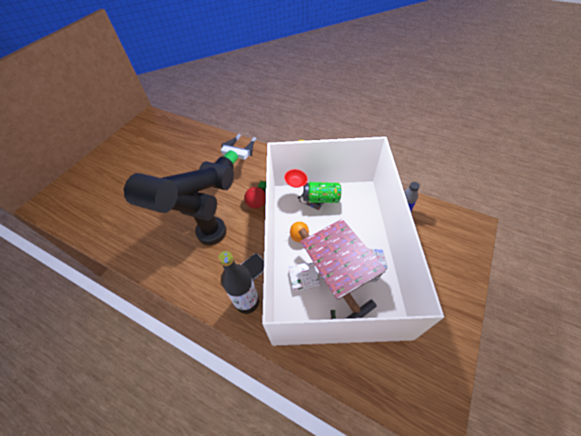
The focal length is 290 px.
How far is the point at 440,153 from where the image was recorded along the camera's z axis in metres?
2.082

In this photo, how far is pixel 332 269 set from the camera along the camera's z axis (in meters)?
0.774

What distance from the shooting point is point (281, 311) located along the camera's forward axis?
883 mm

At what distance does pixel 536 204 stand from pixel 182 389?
2220 mm

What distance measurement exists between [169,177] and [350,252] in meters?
0.514

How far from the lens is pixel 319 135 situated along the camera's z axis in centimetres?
225.3

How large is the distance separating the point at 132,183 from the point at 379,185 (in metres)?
0.798

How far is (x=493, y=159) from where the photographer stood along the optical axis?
2.029 m

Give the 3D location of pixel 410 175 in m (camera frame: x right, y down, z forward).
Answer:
(0.815, -0.286, 1.977)

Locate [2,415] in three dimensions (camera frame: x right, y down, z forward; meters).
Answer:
(-1.268, 0.869, 1.284)

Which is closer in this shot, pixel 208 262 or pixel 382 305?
pixel 382 305

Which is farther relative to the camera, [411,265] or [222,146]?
[222,146]

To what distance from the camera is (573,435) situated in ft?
3.797

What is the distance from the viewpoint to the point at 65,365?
1.390 m

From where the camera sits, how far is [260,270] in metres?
0.957

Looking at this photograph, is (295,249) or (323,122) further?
(323,122)

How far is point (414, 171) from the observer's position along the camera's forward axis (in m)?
1.999

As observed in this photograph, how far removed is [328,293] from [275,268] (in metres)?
0.189

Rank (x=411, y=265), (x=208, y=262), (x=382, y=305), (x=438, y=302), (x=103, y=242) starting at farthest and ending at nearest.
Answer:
(x=103, y=242)
(x=208, y=262)
(x=382, y=305)
(x=411, y=265)
(x=438, y=302)

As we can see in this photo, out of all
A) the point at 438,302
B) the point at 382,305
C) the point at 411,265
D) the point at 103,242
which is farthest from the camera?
the point at 103,242

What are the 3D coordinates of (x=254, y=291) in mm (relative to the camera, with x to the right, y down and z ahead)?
(-101, 206, 823)

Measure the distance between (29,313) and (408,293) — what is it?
188.2 centimetres

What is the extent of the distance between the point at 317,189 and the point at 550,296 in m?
1.397
